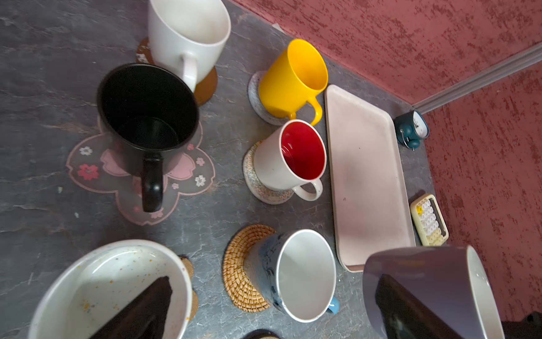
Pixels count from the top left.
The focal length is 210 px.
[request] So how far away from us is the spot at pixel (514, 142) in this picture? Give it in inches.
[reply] Looks like 22.7 inches.
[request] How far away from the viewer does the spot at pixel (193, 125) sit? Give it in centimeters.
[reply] Its depth is about 21.8 centimeters.
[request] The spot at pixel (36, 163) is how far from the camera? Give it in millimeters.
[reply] It's 214 millimeters away.
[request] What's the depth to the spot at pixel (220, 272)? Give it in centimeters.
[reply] Roughly 28.0 centimeters from the viewpoint.
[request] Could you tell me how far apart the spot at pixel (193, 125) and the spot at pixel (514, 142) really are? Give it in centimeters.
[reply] About 84.4 centimeters.
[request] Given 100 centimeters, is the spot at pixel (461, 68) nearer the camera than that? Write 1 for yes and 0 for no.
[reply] 1
